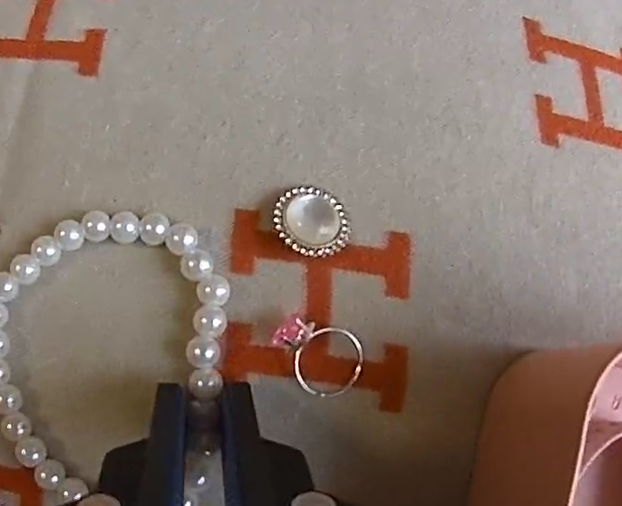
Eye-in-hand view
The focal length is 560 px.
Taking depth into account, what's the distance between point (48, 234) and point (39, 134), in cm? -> 3.0cm.
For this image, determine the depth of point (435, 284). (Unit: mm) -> 140mm.
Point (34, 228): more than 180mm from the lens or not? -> No.
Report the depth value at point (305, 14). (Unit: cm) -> 15.2cm.
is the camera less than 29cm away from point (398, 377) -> Yes.
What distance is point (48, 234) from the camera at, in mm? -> 133mm.
